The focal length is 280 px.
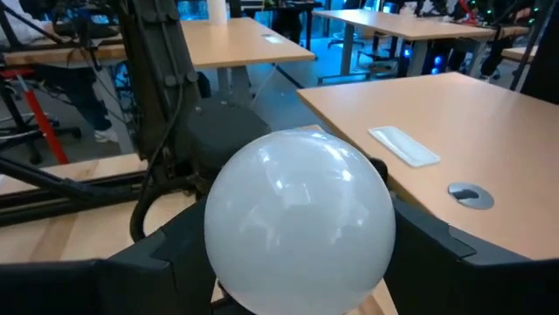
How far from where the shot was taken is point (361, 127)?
0.801 m

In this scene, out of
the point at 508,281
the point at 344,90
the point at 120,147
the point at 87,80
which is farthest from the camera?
the point at 120,147

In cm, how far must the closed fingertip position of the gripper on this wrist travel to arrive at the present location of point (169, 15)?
26.5

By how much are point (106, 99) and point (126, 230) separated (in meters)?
1.803

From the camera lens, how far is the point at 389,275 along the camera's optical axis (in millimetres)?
89

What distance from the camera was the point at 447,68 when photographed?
2.806 metres

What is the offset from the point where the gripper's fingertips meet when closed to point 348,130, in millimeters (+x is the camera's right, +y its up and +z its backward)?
(183, 89, -676)

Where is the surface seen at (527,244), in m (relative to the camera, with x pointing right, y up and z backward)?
(0.388, -0.137, -0.444)

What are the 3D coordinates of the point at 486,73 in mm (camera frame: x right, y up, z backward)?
(2034, 812, -2773)

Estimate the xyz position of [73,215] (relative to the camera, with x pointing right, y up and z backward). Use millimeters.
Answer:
(-372, -107, -519)

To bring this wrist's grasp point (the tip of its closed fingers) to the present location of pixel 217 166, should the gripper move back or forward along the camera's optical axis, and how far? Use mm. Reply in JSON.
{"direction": "forward", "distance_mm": 101}

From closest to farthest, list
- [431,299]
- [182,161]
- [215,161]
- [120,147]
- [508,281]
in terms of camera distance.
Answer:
[508,281] → [431,299] → [215,161] → [182,161] → [120,147]

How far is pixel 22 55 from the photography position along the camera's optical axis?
5.286 feet

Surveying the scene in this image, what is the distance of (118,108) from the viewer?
2.055 metres

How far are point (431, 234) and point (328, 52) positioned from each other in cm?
487.9

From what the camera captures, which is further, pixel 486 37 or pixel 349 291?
pixel 486 37

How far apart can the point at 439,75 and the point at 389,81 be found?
25.7 centimetres

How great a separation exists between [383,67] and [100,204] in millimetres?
3638

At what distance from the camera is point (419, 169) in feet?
2.039

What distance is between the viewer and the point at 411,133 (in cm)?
76.6

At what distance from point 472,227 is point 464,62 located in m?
2.992

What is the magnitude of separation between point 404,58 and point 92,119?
10.294 feet

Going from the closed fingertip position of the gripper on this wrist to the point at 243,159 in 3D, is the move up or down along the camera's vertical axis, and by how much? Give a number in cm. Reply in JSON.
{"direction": "up", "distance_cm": 1.8}

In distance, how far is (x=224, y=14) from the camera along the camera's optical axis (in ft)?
9.146

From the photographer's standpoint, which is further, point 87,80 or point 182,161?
point 87,80

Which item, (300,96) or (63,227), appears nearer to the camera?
(63,227)

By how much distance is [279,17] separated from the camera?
3.877 metres
